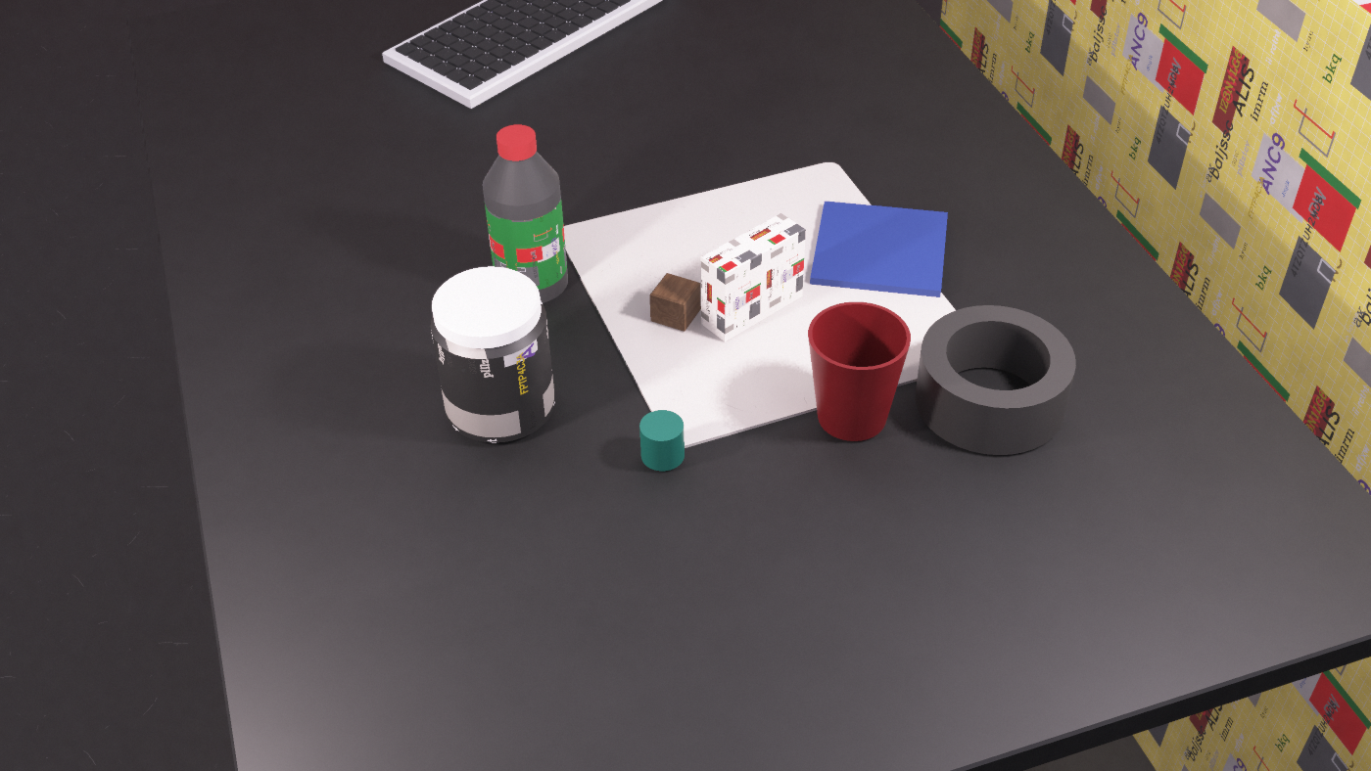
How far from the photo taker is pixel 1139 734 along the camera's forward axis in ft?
6.189

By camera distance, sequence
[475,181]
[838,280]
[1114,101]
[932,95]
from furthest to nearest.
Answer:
[1114,101]
[932,95]
[475,181]
[838,280]

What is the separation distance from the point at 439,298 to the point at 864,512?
338mm

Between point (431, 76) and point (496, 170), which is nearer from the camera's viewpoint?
point (496, 170)

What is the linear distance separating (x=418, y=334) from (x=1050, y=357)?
19.48 inches

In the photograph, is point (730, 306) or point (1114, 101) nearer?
point (730, 306)

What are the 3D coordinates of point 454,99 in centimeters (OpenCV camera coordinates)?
(-22.3, -27.7, 144.8)

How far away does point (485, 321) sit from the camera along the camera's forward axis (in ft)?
3.432

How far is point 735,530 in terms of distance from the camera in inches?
41.26

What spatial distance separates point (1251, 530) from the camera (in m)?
1.041

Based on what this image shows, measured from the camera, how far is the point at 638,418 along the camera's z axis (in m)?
1.131

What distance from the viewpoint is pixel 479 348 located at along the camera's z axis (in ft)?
3.438

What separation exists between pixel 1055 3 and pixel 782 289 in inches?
26.28

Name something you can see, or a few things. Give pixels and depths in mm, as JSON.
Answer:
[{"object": "jar", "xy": [493, 354], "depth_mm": 1048}, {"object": "cylinder", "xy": [662, 440], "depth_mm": 1066}]

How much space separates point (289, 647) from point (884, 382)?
17.49 inches

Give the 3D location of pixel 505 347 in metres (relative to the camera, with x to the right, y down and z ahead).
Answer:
(-0.126, -0.026, 1.050)

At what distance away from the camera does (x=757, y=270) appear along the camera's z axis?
1164mm

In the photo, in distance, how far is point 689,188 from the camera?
1.342 metres
